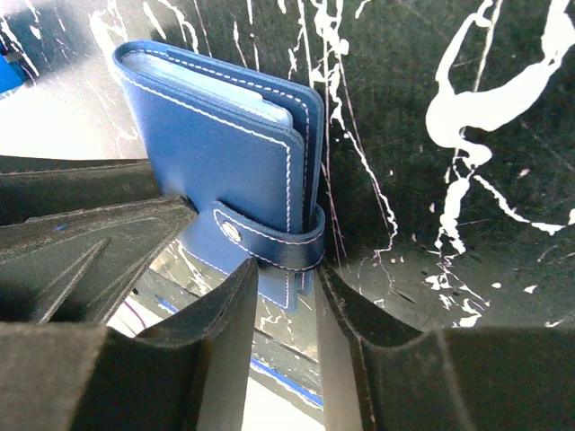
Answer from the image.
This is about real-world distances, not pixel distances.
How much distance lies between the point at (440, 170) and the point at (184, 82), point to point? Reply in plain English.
Roughly 7.7 centimeters in a straight line.
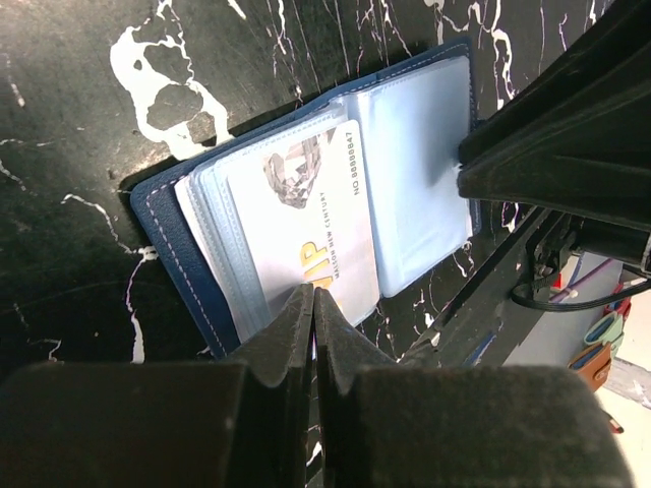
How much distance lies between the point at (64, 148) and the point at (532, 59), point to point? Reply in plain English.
Roughly 26.0 centimeters in a straight line.
